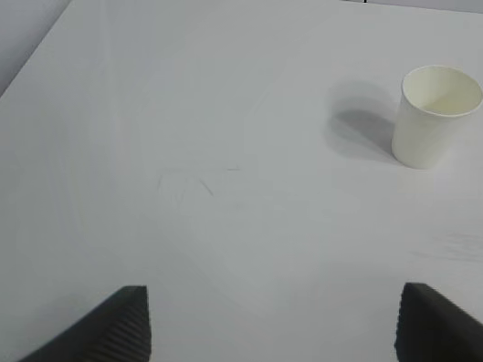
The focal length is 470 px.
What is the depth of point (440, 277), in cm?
40.5
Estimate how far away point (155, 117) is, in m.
0.511
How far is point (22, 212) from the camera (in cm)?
43.4
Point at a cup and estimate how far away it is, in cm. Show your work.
Pixel: (440, 96)
Edge pixels: (402, 94), (454, 133)
Size in pixels = sqrt((454 - 402)^2 + (133 - 94)^2) = 65 px
Physical size: about 5.9 cm
Depth = focal length * physical size / size in pixels = 470 * 5.9 / 65 = 42.7 cm
